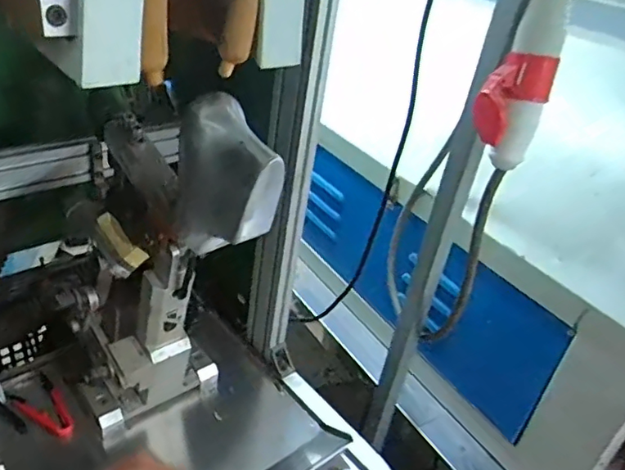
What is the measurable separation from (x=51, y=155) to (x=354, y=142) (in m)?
0.544

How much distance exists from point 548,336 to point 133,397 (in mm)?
591

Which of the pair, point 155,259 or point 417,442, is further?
point 417,442

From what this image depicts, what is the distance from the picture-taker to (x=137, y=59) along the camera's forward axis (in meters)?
0.386

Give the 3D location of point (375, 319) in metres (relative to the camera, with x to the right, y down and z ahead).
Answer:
(0.128, 0.173, 1.133)

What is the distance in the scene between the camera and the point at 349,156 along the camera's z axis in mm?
1089

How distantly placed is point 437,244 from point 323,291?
0.474 m

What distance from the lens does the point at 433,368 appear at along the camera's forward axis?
101.3 centimetres

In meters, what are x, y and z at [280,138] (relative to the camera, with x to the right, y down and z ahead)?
(-0.041, -0.120, 0.676)

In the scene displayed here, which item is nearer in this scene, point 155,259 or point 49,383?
point 155,259

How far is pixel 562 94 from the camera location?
1.160 meters

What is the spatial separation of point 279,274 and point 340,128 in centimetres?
40.2

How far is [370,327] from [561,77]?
0.624 meters

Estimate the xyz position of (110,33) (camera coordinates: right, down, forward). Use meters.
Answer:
(-0.140, -0.140, 0.364)

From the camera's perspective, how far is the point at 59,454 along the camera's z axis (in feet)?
2.352

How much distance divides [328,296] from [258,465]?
18.24 inches

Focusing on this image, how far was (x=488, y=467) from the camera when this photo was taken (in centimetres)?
93.2

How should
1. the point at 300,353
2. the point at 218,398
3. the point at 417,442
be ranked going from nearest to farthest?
the point at 218,398
the point at 417,442
the point at 300,353

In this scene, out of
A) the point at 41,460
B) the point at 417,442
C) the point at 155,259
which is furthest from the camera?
the point at 417,442

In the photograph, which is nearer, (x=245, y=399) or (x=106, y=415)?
(x=106, y=415)

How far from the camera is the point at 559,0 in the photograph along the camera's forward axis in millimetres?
585

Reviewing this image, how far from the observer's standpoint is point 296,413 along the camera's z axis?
802 millimetres

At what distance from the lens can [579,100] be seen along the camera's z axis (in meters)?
1.141
